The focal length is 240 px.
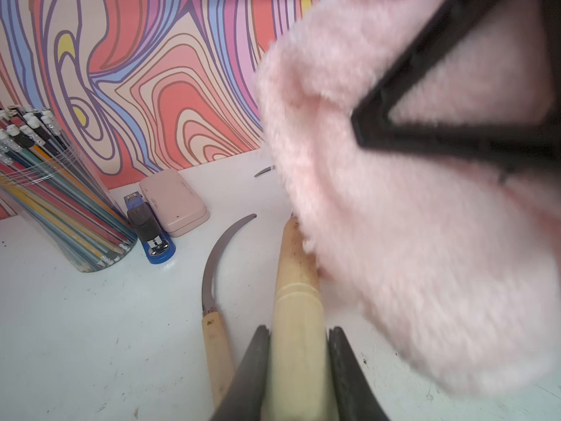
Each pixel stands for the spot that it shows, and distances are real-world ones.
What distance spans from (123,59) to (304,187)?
1.638 feet

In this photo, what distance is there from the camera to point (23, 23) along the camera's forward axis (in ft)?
1.24

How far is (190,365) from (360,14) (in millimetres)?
288

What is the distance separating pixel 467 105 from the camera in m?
0.07

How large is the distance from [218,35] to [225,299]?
45.1 centimetres

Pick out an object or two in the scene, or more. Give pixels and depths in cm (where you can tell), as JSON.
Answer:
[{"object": "rag", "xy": [394, 254]}, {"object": "held sickle", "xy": [299, 284], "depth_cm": 10.6}]

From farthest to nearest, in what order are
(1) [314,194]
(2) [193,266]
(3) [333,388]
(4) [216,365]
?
1. (2) [193,266]
2. (4) [216,365]
3. (1) [314,194]
4. (3) [333,388]

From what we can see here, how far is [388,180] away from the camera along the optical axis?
9.0cm

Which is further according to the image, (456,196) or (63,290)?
(63,290)

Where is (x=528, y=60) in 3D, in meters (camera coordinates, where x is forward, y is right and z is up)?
(0.058, 0.066, 0.038)

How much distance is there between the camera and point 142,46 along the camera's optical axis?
0.43m

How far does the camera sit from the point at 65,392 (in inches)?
9.52

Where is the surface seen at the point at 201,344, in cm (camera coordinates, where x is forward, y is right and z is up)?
(25.5, -8.2, -13.1)

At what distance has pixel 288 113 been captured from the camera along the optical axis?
0.11m

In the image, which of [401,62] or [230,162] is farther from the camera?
[230,162]

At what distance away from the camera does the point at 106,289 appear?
0.32m

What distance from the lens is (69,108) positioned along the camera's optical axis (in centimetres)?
44.7
